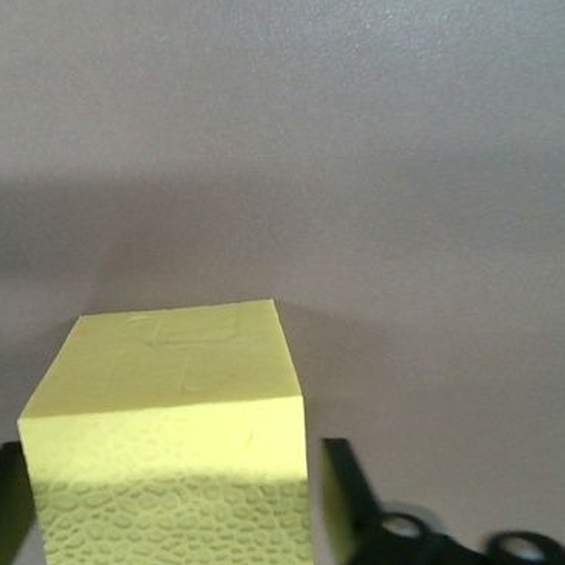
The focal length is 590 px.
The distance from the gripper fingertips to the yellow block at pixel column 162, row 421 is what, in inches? 1.9
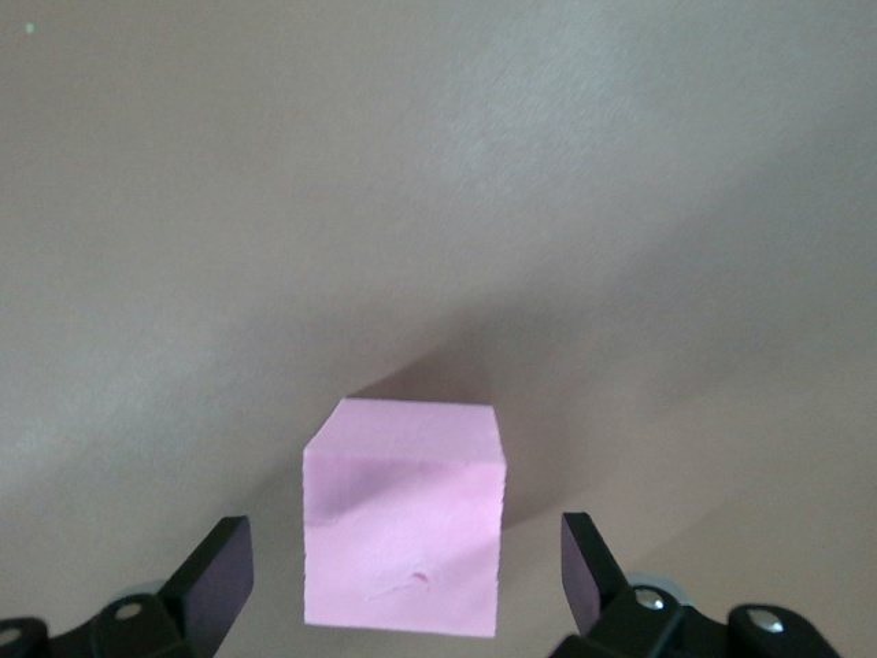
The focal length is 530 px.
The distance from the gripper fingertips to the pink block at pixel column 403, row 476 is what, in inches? 0.6
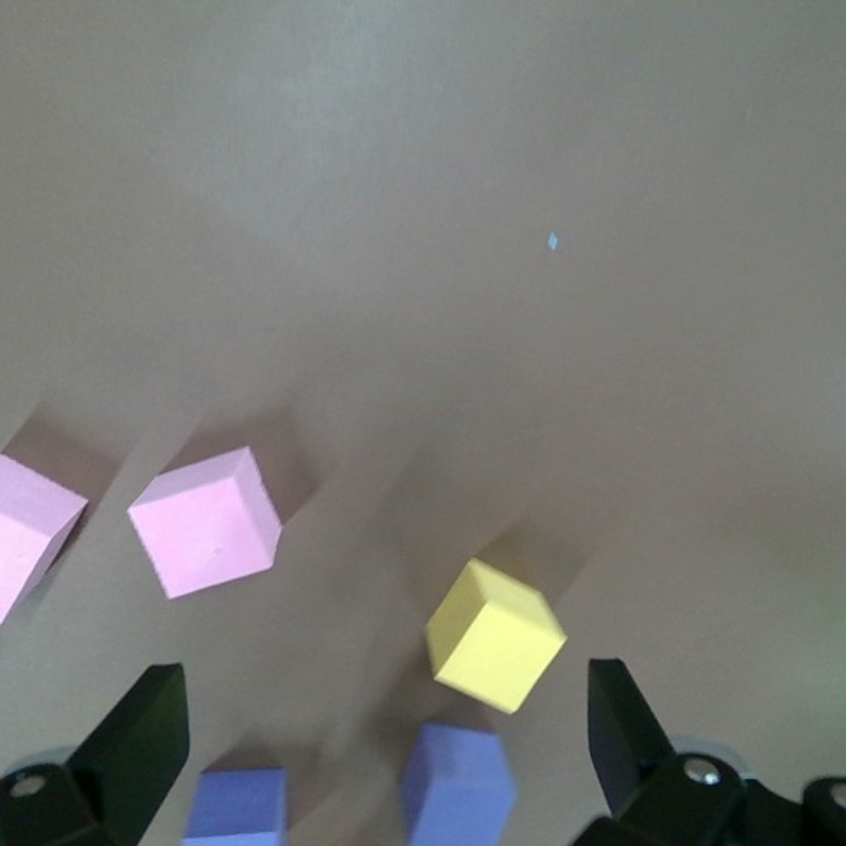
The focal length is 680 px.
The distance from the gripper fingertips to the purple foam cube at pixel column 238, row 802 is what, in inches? 15.0
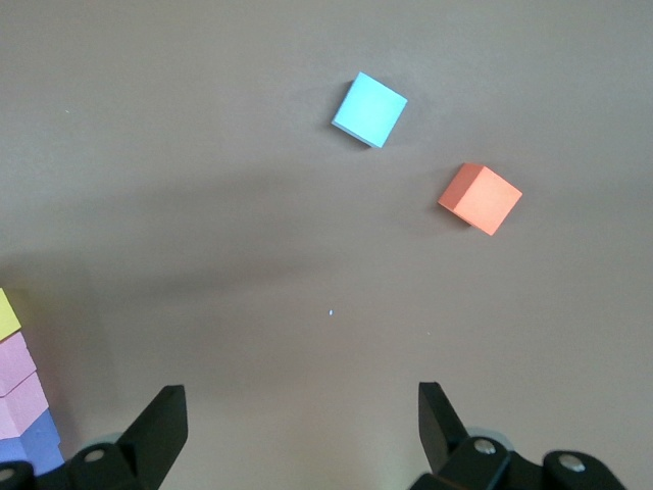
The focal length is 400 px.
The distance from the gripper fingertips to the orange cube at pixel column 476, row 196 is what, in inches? 14.5
